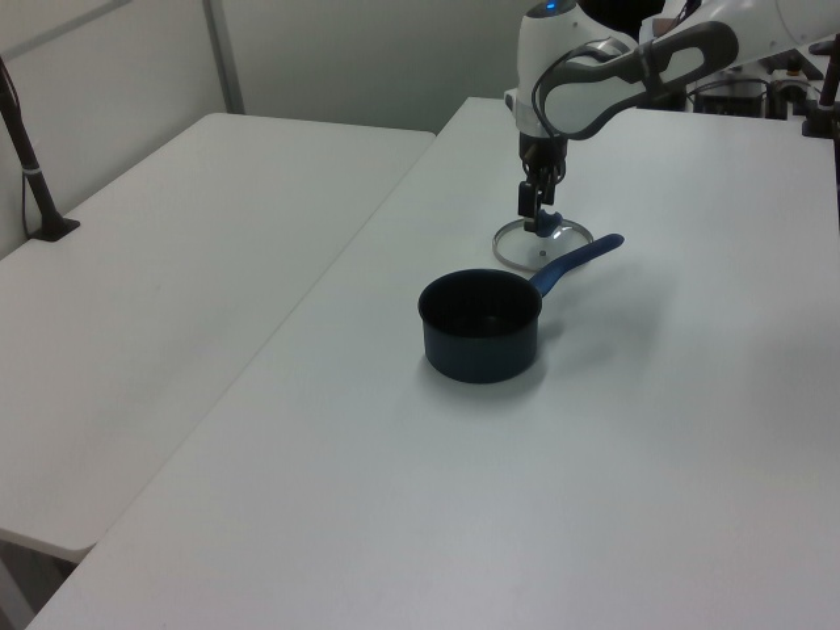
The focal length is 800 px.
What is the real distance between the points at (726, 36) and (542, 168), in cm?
36.7
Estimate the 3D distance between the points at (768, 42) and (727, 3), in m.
0.065
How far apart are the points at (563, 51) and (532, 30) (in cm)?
5.2
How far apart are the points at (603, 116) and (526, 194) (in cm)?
23.1
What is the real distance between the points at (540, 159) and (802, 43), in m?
0.403
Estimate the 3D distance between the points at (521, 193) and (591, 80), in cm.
26.1
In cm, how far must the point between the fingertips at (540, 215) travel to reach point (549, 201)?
4.0
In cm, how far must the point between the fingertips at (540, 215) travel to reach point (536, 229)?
4.7
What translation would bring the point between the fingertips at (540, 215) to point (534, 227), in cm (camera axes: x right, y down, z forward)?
-1.5, 2.4, -4.1
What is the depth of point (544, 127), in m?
1.175
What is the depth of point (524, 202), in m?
1.243
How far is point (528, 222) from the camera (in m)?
1.286
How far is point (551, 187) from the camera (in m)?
1.335
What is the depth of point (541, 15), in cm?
109.5
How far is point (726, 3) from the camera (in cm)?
91.4
